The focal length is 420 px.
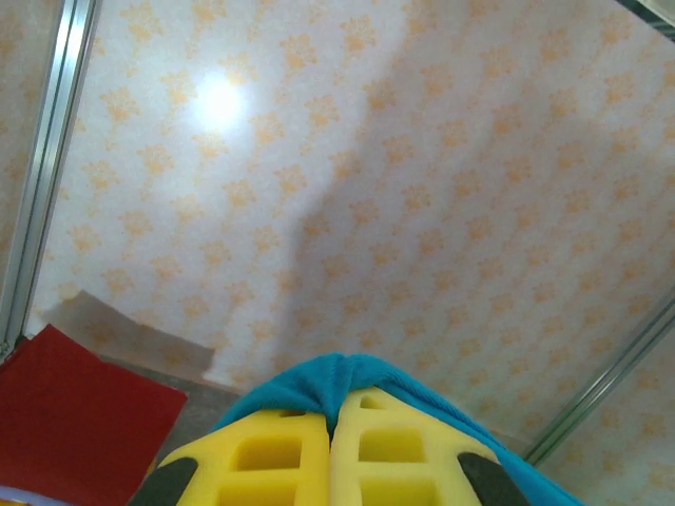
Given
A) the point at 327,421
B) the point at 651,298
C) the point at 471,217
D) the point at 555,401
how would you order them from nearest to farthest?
the point at 327,421 → the point at 471,217 → the point at 651,298 → the point at 555,401

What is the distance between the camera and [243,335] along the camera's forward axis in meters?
0.836

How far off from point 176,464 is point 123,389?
2.230 ft

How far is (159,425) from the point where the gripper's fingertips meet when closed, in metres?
0.630

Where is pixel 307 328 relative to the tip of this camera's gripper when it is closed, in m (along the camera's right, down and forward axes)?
(-0.052, 0.116, 0.749)

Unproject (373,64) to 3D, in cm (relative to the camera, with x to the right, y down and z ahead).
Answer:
(6.4, -29.3, 63.9)

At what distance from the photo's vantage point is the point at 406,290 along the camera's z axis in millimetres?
826

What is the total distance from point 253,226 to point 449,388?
0.584m

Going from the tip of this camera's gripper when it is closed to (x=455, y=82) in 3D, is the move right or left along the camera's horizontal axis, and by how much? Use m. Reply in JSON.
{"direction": "right", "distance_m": 0.196}

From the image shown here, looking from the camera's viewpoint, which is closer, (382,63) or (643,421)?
(382,63)

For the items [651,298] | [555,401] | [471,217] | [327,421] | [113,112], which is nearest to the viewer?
[327,421]

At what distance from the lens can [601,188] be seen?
76.4 cm

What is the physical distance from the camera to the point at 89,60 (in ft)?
1.970

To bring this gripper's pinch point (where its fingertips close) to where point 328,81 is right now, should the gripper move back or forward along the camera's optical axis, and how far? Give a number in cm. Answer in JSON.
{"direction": "forward", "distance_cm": 55.1}

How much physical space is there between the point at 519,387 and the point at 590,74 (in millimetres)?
676

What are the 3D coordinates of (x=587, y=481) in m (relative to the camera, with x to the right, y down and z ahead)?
(0.575, 0.511, 0.925)

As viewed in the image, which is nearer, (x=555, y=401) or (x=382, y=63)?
(x=382, y=63)

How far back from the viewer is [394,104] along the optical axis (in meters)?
0.669

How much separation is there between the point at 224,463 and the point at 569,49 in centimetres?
79.6

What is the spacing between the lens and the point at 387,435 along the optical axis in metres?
0.070

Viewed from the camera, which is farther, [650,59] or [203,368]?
[203,368]

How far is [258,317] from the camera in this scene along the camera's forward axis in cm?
82.1

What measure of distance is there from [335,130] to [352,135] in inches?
1.16

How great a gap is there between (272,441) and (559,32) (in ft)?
2.546

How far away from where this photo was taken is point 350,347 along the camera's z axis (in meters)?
0.873

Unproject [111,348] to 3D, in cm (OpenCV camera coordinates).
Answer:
(-44.0, 18.8, 82.0)

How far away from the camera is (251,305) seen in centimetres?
80.8
